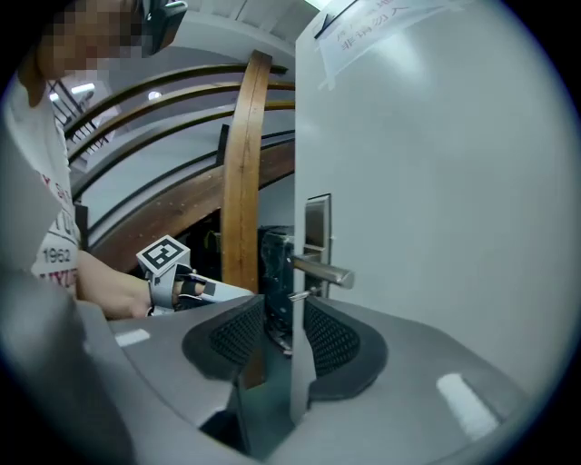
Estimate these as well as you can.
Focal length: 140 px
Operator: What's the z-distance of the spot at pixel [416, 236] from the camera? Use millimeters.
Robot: 124 millimeters.
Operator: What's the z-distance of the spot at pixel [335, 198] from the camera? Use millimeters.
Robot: 230 millimeters.
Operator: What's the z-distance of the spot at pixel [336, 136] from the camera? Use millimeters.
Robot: 216 millimeters.
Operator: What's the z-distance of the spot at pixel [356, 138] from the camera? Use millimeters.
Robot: 182 millimeters.
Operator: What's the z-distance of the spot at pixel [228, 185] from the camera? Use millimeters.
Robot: 561 millimeters.
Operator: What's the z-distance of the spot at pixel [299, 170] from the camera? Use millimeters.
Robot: 322 millimeters.
